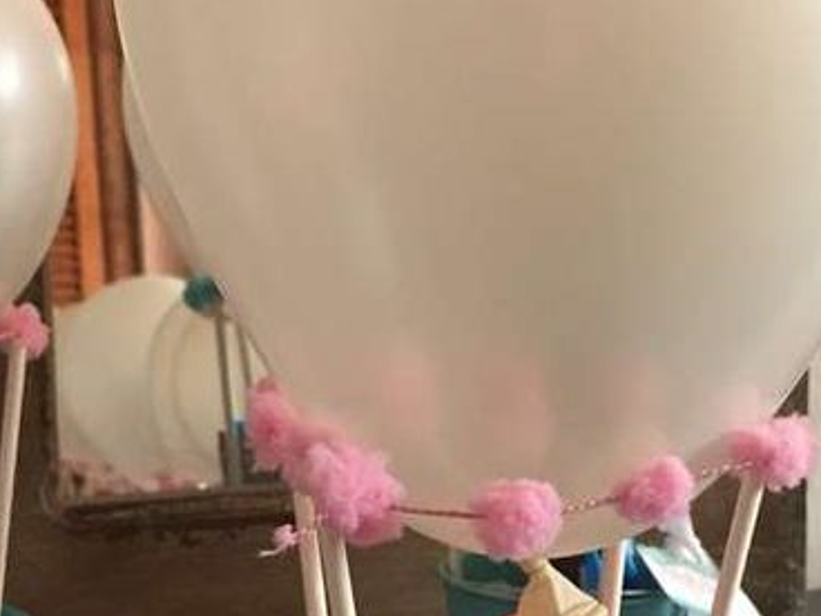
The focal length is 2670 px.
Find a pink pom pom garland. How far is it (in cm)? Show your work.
Location: (503, 503)
Endpoints: (262, 463), (802, 480)
Size in pixels = √((802 - 262)² + (480 - 463)²) = 540 px
Real size ≈ 14.2 cm
Distance from the camera = focal length × real size / size in pixels = 2670 × 14.2 / 540 = 70.2 cm
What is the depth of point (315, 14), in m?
0.664
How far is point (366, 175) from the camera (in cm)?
67.2
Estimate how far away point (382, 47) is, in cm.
66.0
